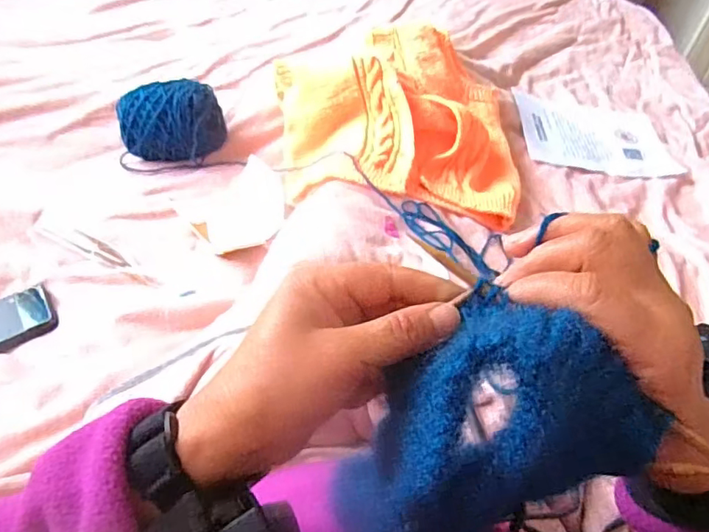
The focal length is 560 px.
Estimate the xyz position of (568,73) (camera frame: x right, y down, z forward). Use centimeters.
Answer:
(44.9, -40.2, 118.3)

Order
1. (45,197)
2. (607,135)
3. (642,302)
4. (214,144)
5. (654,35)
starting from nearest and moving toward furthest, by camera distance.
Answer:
(642,302) < (45,197) < (214,144) < (607,135) < (654,35)

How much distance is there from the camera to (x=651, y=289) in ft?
0.753

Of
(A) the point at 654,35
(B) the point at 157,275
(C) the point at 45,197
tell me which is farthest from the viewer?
(A) the point at 654,35

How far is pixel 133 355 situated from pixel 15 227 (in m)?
0.285

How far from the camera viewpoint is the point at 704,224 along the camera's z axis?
2.863 ft

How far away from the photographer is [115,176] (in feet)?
2.841

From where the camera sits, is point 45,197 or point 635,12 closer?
point 45,197

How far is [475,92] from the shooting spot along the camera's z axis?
0.940 meters

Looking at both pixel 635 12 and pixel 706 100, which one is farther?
pixel 635 12

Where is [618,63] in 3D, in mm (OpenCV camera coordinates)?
(596, -456, 1270)

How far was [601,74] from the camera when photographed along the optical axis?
3.974 feet

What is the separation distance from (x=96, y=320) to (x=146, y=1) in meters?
0.818

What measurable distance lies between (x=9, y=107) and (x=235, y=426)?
94.5cm

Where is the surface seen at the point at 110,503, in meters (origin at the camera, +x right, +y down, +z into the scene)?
(-0.096, 0.094, 0.222)

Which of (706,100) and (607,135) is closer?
(607,135)

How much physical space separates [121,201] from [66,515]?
645mm

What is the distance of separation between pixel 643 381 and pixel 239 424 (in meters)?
0.161

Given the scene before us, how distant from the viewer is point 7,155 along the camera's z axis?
87.8 cm

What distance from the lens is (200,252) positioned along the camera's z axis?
757 mm

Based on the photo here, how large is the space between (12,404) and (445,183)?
2.031ft

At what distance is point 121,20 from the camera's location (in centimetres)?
114.8

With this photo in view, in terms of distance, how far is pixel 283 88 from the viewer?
90.9cm
